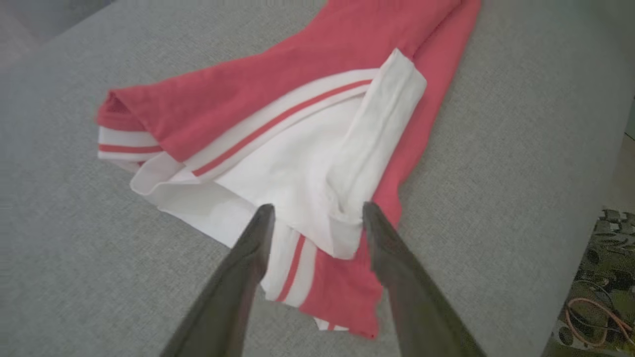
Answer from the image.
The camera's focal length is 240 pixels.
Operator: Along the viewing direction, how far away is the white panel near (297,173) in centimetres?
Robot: 13.5 cm
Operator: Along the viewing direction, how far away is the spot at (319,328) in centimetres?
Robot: 13.6 cm
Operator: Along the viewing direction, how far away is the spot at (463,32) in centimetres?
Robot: 20.3 cm
